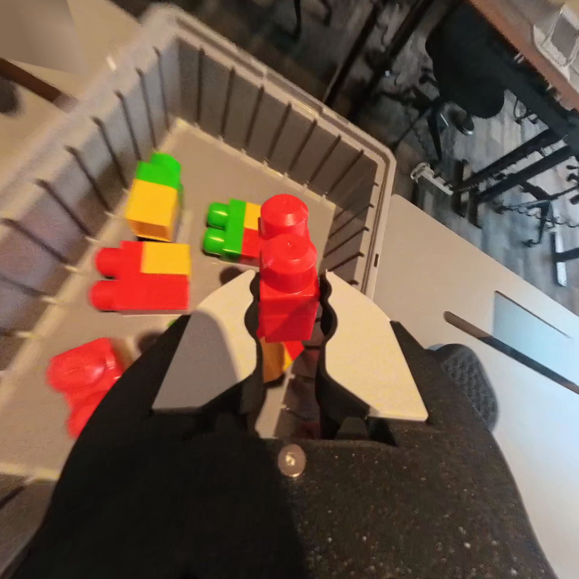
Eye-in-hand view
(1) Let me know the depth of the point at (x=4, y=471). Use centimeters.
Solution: 18 centimeters or so.
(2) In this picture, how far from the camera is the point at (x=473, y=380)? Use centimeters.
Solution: Maybe 33 centimeters.
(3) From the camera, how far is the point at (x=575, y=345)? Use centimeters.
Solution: 52 centimeters, roughly.
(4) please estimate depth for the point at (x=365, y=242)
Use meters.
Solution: It's roughly 0.25 meters from the lens.
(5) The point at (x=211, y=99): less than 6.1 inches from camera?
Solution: no
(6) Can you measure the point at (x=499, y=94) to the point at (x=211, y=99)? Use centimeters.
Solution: Looks like 192 centimeters.
